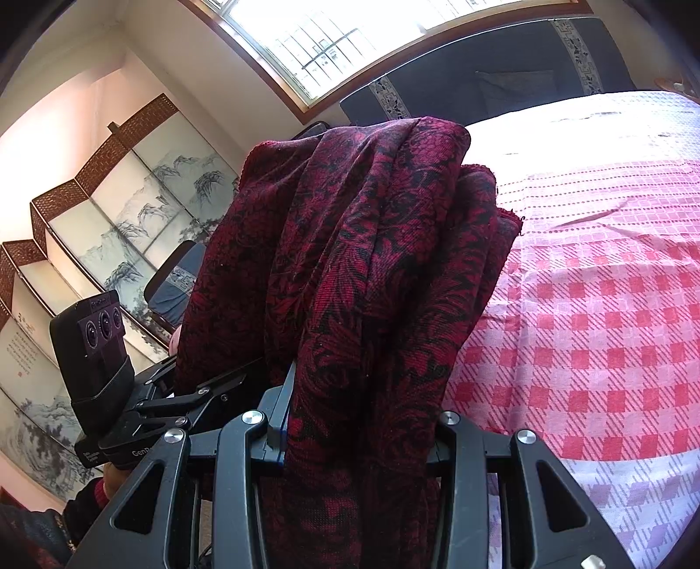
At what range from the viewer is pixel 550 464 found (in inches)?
1.96

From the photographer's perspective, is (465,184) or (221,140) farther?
(221,140)

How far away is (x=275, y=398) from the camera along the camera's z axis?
95 millimetres

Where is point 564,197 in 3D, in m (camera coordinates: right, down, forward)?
(0.183, -0.086, 0.164)

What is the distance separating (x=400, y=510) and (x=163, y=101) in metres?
2.60

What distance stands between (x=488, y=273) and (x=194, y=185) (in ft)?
7.28

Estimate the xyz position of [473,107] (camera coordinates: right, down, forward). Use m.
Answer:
(0.537, -0.830, 0.867)

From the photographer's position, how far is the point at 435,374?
0.253 feet

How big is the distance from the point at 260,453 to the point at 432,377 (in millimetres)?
58

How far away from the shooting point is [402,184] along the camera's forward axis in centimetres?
9.0

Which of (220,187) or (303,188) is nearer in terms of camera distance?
(303,188)

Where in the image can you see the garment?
(371, 263)

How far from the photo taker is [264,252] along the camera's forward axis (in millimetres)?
134

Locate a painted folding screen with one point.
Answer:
(109,219)

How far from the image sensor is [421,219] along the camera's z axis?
0.280 ft

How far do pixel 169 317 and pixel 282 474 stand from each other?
65.98 inches

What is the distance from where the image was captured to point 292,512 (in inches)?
2.86

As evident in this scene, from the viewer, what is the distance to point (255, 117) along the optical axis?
1.59 meters

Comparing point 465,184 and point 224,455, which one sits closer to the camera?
point 224,455
